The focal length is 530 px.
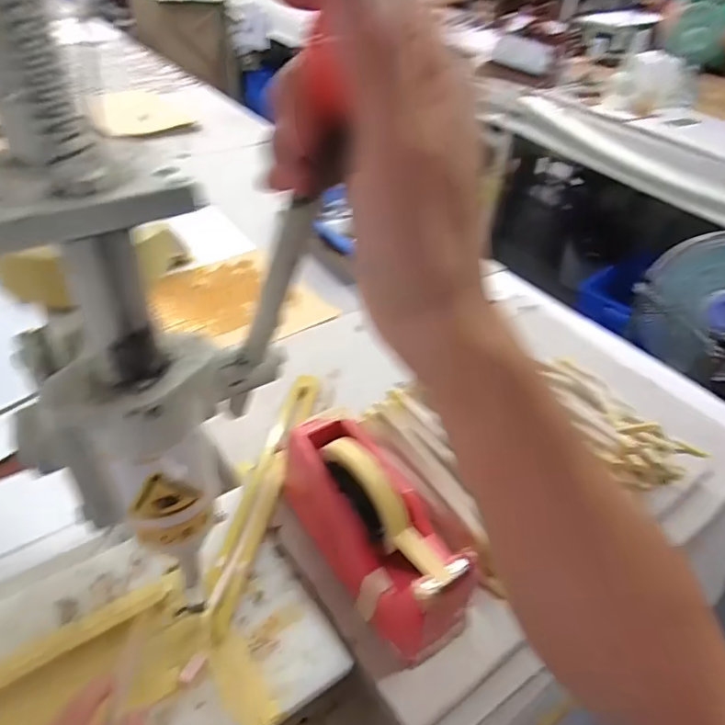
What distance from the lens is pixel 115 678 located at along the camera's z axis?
36.0cm

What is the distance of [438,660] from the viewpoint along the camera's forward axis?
0.424 meters

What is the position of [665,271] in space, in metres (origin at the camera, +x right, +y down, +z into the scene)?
(0.833, -0.250, 1.481)

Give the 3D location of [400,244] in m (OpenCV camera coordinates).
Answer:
(0.012, -0.037, 0.168)

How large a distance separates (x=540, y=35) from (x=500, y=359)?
2.061m

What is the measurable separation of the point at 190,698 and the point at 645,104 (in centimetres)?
209.3

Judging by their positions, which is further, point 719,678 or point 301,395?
point 301,395

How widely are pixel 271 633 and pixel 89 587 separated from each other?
0.160 metres

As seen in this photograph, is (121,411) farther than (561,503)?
Yes

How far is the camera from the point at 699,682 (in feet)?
0.776

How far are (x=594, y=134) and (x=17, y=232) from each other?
76.53 inches

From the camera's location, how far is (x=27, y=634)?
15.81 inches

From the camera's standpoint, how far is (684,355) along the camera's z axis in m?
1.472

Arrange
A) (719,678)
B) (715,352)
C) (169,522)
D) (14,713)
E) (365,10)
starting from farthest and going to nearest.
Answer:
(715,352)
(14,713)
(169,522)
(719,678)
(365,10)

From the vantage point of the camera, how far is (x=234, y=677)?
1.319ft

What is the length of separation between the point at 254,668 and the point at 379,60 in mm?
424

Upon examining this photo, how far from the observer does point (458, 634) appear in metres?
0.432

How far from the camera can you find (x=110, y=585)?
0.442 meters

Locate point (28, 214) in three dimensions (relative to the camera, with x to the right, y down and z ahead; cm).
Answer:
(-11.9, -5.3, 18.4)

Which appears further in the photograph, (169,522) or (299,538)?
(299,538)

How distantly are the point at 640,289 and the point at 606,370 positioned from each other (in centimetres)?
86.3

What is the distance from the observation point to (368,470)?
41.3cm

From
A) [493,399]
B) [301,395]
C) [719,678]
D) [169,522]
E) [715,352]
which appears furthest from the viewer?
[715,352]
